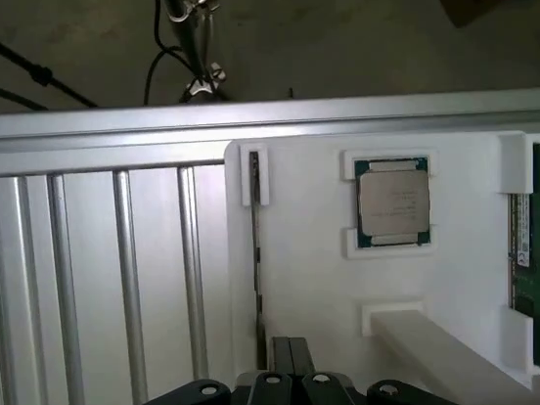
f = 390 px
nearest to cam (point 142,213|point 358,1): point 142,213
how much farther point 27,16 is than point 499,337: 0.775 m
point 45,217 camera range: 0.231 m
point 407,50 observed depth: 1.123 m
